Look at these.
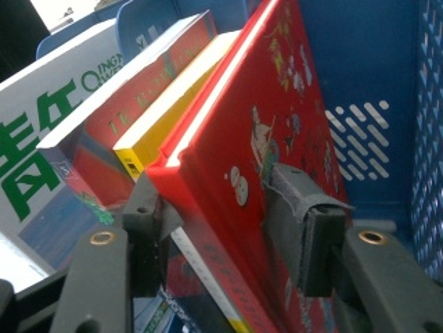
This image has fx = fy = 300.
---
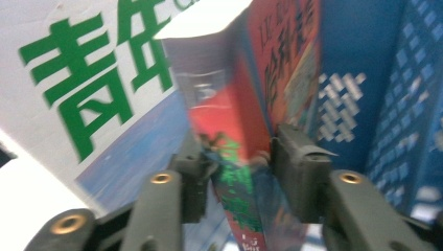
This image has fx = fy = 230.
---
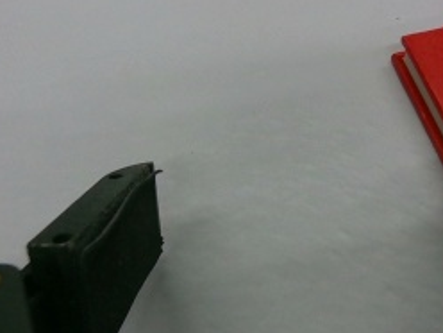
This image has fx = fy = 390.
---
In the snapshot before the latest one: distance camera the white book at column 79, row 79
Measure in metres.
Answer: 0.100 m.
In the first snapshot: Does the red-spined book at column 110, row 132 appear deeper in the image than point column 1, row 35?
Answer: No.
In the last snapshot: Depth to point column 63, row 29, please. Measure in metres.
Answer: 0.158 m.
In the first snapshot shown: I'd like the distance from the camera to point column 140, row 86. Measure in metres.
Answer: 0.163 m.
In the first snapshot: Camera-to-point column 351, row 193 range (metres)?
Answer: 0.325 m.
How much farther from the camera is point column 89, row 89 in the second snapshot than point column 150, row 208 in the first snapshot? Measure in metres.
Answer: 0.030 m.
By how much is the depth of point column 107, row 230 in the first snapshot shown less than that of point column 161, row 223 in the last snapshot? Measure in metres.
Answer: 0.042 m.
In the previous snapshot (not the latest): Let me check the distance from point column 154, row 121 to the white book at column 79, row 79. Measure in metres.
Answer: 0.051 m.
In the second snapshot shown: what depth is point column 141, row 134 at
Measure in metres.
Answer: 0.135 m.
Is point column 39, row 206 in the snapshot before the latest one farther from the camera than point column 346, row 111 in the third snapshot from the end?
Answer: Yes.
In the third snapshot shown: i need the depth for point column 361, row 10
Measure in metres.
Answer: 0.136 m.
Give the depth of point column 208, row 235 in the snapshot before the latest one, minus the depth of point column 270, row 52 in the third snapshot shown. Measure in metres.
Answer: 0.086 m.
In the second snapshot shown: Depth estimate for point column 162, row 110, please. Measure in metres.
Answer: 0.146 m.
